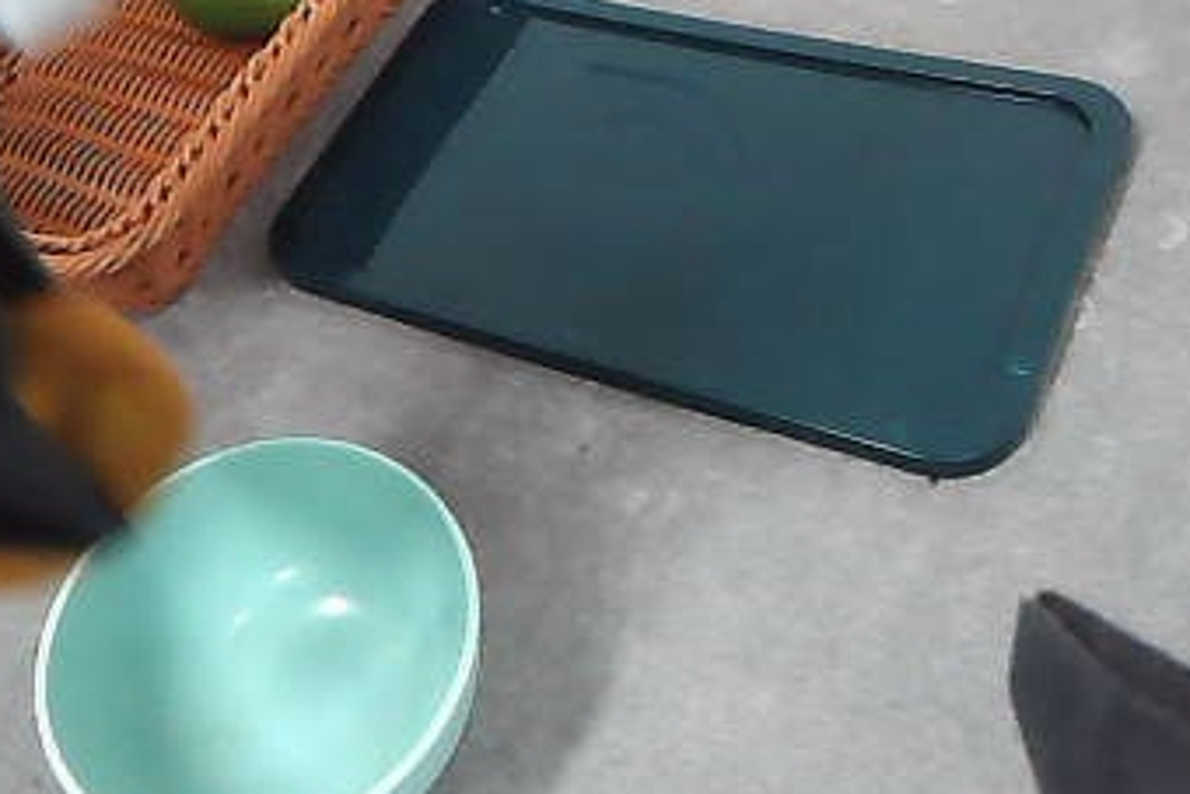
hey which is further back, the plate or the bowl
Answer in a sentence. Of the plate and the bowl, the one sitting further away is the plate.
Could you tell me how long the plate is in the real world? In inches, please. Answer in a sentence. The estimated length of the plate is 10.6 inches.
